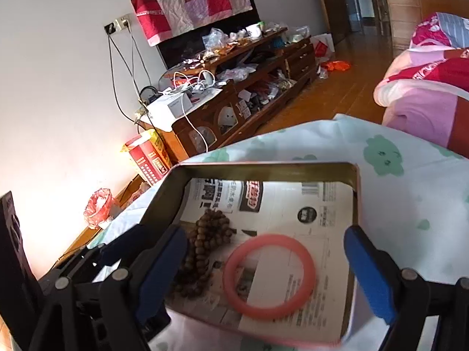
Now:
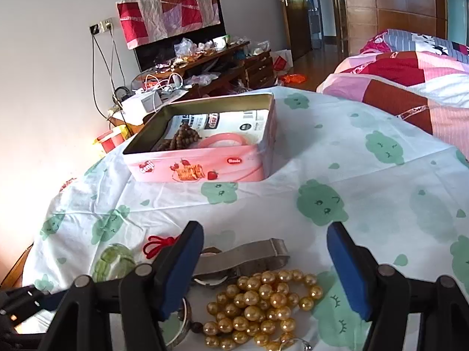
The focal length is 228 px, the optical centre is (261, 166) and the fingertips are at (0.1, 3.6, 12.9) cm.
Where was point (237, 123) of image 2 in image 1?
[293, 204]
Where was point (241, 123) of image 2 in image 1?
[300, 204]
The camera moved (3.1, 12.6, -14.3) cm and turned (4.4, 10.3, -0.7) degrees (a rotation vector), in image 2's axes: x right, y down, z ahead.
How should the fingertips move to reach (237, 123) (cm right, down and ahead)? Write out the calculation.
Same point in image 1: (293, 204)
Lens distortion: small
With the camera's turn undone = (293, 204) rotated by (-4.4, -10.3, 0.7) degrees = (251, 222)
Shift in y = 222 - 123 = 99 px
Pixels from centre = 222 - 166 = 56 px
Depth = (focal length * move down - pixels from centre * move ahead) / shift = (228 * 12.6 - 56 * (-14.3)) / 99 = (2872.8 - (-800.8)) / 99 = 3673.6 / 99 = 37.1 cm
Right of the camera = (x - centre x) * depth / focal length = (237 - 261) * 37.1 / 228 = -3.9 cm
Down from the camera = (y - centre y) * depth / focal length = (123 - 166) * 37.1 / 228 = -7.0 cm
Offset = (right, down, depth) - fingertips = (-3.9, -7.0, 37.1) - (0.1, 3.6, 12.9) = (-4.0, -10.6, 24.2) cm
Between the fingers? no
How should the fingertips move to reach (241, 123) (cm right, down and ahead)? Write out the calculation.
Same point in image 1: (300, 204)
Lens distortion: small
With the camera's turn undone = (300, 204) rotated by (-4.4, -10.3, 0.7) degrees = (258, 222)
Shift in y = 222 - 123 = 99 px
Pixels from centre = 222 - 166 = 56 px
Depth = (focal length * move down - pixels from centre * move ahead) / shift = (228 * 12.6 - 56 * (-14.3)) / 99 = (2872.8 - (-800.8)) / 99 = 3673.6 / 99 = 37.1 cm
Right of the camera ≈ -3.3 cm
Down from the camera ≈ -7.2 cm
Offset = (right, down, depth) - fingertips = (-3.3, -7.2, 37.1) - (0.1, 3.6, 12.9) = (-3.4, -10.8, 24.2) cm
Between the fingers? no
